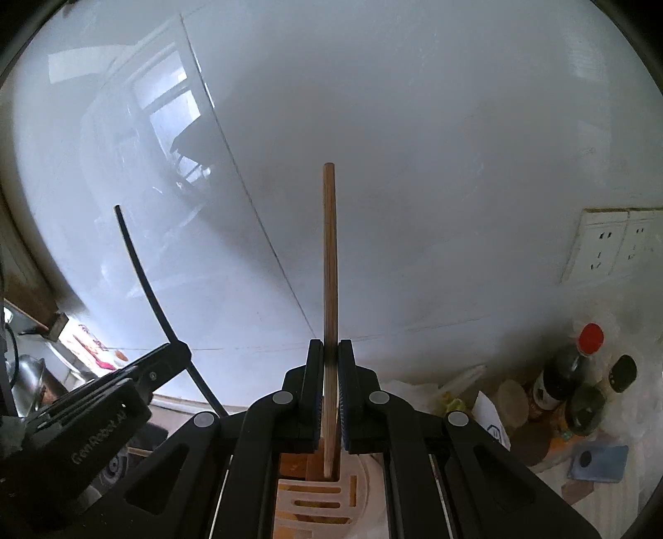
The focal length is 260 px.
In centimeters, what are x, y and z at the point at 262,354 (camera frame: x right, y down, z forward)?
(-9.2, 9.3, 31.3)

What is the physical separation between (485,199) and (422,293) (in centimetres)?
10.7

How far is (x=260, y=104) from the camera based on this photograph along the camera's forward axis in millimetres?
148

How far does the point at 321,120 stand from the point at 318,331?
0.209 metres

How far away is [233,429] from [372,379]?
0.054 m

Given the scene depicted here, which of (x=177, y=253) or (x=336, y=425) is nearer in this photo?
(x=336, y=425)

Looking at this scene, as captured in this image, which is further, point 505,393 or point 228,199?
point 505,393

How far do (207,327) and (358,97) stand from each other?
29.4 centimetres

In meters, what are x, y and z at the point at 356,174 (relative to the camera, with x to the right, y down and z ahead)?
(0.017, -0.079, 0.177)

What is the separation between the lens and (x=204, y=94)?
0.141 m

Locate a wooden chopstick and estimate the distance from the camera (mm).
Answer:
(330, 265), 120 mm

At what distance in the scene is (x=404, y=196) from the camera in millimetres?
184

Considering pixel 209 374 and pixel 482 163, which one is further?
pixel 209 374

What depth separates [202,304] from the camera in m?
0.269

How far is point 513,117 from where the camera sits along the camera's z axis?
0.434ft

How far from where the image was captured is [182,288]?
0.842ft

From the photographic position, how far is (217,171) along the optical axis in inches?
7.04

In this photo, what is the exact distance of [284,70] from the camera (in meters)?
0.133
